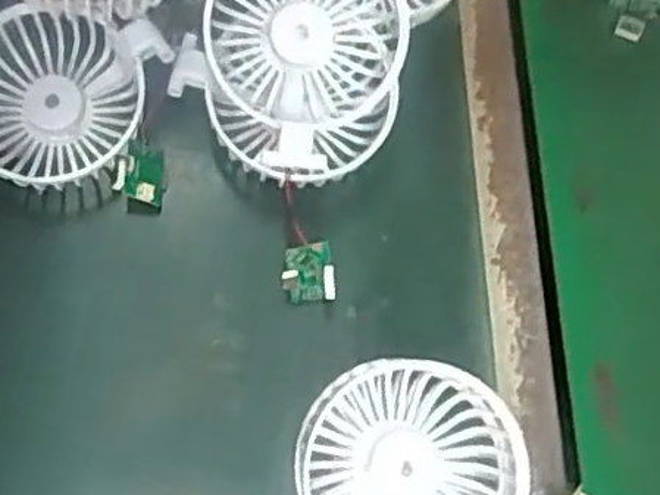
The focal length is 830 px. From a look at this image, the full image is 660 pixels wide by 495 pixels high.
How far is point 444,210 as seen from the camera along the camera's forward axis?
0.416m

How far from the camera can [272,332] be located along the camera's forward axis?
39.9 cm

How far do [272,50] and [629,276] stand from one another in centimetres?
31.6

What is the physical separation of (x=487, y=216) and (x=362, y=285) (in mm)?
73

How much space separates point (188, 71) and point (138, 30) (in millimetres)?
32

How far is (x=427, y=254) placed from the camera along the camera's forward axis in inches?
16.19

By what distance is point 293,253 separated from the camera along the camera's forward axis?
380 millimetres

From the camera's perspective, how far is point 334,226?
16.07 inches

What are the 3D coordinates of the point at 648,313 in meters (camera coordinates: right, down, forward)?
(0.208, 0.043, 0.580)

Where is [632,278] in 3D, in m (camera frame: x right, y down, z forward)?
(0.198, 0.020, 0.579)

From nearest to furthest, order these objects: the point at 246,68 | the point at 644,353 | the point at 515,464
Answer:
1. the point at 515,464
2. the point at 246,68
3. the point at 644,353

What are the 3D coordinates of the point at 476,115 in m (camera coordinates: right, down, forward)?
(0.074, -0.068, 0.434)

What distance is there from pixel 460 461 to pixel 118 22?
25.2cm

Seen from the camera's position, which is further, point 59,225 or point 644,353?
point 644,353

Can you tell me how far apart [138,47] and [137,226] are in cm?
8.7

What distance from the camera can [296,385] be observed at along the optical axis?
1.288 feet

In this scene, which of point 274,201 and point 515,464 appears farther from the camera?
point 274,201

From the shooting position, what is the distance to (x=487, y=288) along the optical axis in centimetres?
41.8

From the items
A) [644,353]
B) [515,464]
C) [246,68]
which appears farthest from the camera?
[644,353]

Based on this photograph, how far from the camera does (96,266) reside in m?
0.397

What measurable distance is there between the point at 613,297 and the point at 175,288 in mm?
322

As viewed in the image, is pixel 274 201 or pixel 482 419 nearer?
pixel 482 419

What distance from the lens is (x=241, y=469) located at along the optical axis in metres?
0.383
